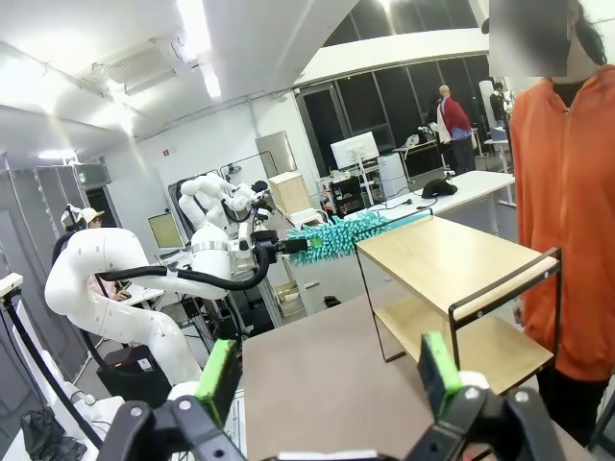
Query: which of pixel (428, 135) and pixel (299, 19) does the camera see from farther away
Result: pixel (428, 135)
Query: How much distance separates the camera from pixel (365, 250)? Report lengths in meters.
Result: 0.71 metres
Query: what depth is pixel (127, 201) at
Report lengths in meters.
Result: 5.71 metres
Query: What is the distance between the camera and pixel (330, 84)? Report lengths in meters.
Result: 6.03 metres
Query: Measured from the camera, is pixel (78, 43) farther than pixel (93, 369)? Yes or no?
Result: no
